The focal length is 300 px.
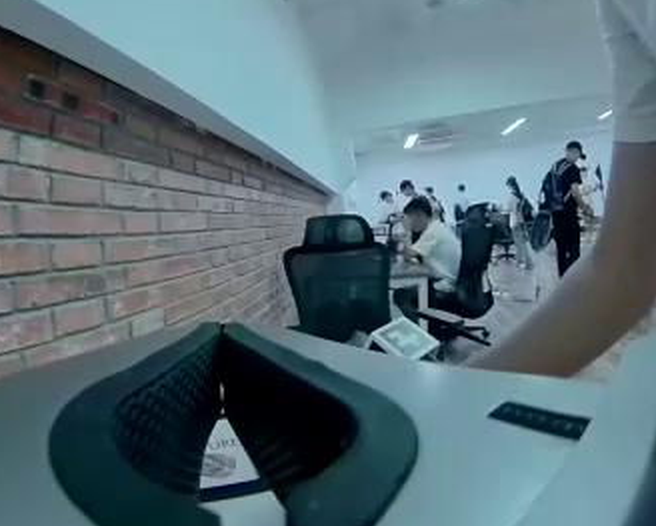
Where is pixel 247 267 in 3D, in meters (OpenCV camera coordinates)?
(-0.305, 0.023, 1.162)

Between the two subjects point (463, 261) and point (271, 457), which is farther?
point (463, 261)

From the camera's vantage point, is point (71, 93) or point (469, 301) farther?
point (469, 301)

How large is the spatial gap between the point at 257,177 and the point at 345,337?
805 mm

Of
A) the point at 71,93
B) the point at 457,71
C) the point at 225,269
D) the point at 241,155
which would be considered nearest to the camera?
the point at 71,93

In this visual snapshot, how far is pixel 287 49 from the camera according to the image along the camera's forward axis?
149.7 centimetres

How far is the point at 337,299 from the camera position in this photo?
143.3 centimetres

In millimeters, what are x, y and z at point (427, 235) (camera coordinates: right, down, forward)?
(781, -199, 2507)

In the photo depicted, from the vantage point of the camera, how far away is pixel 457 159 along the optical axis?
4.54 m

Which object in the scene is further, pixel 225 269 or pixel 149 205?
pixel 225 269

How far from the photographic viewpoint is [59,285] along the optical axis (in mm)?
374

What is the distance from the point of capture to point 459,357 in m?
2.42

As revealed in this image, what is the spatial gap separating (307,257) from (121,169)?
1008 mm

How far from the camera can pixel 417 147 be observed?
15.097 feet

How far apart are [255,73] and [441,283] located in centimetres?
203.8

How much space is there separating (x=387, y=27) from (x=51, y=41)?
3461 mm

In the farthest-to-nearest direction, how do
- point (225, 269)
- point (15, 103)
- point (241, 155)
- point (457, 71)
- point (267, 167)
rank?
point (457, 71)
point (267, 167)
point (241, 155)
point (225, 269)
point (15, 103)

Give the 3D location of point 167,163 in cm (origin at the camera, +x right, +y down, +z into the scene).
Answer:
(-39.3, -24.1, 64.8)

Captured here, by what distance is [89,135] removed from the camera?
39.9cm

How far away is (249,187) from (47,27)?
0.99m

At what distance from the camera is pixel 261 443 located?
9.7 centimetres

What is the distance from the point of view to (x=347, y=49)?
3.01m

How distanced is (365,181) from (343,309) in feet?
12.23
